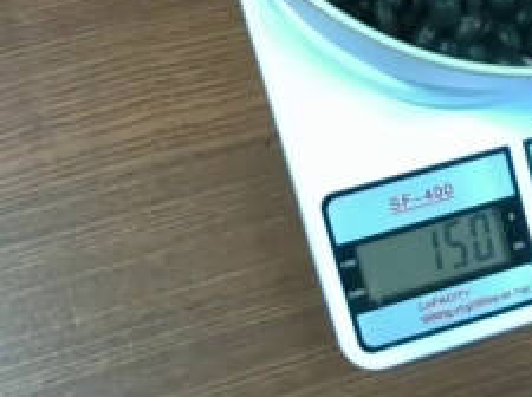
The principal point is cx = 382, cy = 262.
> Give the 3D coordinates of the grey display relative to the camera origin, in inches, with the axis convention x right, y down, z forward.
(0.7, -0.1, 10.3)
